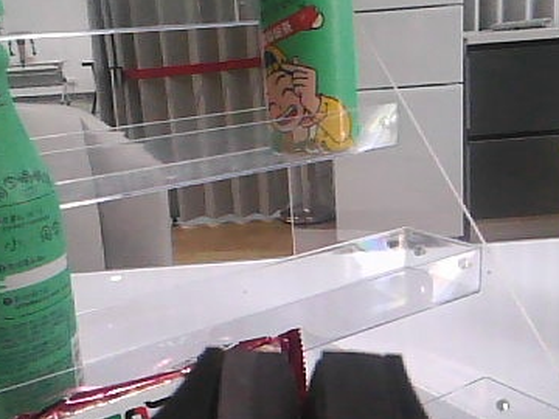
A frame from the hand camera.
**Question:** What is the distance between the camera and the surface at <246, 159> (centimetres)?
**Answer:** 50 cm

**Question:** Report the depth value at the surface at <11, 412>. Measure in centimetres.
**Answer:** 35 cm

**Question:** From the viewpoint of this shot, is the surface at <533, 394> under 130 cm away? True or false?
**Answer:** true

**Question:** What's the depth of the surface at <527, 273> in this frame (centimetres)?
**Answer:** 82 cm

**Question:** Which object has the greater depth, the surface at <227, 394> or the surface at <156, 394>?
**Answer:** the surface at <156, 394>

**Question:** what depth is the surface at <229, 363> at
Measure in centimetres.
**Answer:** 11 cm

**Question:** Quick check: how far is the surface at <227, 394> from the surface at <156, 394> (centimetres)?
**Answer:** 25 cm

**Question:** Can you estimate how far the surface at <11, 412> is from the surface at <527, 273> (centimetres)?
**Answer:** 62 cm

